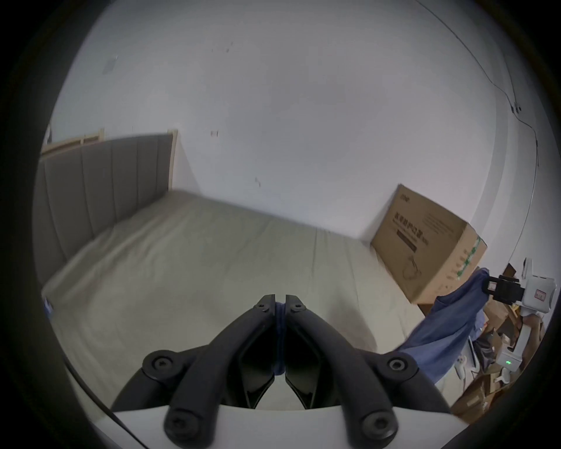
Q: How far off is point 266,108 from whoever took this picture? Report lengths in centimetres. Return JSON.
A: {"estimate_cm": 77.0}
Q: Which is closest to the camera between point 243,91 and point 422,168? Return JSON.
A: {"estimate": "point 243,91"}
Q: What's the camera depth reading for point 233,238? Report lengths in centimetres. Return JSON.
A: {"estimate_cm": 70.5}
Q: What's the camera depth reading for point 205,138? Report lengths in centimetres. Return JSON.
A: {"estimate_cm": 83.6}
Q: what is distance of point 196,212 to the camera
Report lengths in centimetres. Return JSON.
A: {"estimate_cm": 79.4}
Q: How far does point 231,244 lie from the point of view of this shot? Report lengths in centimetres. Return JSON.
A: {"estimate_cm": 66.5}
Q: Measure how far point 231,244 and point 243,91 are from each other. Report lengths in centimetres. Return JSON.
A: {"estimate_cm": 83.1}
